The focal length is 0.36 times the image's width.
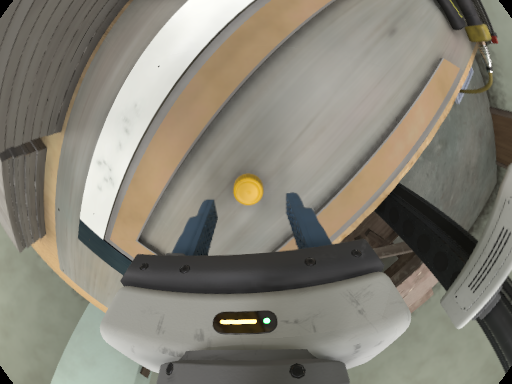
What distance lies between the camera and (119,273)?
26.1 cm

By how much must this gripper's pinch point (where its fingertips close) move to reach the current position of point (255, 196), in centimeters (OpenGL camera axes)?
(0.4, 0.8, -2.5)

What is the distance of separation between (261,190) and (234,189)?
0.088ft

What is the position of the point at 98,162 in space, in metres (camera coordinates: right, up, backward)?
(-0.190, 0.036, -0.166)

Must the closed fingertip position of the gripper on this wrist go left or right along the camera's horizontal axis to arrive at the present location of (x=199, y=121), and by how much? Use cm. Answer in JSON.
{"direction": "left", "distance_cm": 4.8}

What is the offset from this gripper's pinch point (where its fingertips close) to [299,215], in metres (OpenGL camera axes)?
(0.034, -0.004, 0.039)

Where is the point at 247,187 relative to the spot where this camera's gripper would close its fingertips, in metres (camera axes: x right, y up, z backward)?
(-0.004, 0.017, -0.021)

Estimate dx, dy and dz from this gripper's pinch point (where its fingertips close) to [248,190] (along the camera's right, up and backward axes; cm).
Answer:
(-0.3, 1.4, -2.3)

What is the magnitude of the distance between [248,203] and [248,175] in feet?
0.09

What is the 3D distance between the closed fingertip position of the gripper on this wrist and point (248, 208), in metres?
0.05

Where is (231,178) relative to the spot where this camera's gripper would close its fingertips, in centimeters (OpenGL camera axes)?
(-2.1, 2.7, -3.0)

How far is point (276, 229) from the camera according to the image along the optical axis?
0.22m

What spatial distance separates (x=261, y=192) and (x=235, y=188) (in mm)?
26

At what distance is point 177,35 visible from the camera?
12.0cm

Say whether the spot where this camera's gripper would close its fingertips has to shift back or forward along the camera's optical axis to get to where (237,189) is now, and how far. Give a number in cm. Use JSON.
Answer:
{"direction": "forward", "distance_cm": 2.2}

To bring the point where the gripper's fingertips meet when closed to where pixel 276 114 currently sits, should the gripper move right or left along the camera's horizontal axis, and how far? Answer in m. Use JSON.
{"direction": "right", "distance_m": 0.024}

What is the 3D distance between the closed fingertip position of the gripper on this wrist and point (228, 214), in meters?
0.06

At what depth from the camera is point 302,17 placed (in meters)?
0.12

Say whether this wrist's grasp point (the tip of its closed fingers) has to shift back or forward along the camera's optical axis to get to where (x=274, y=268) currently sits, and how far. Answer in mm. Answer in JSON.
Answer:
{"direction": "back", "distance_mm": 97}

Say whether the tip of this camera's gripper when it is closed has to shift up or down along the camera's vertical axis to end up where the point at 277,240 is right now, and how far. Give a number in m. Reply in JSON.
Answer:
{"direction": "down", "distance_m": 0.049}
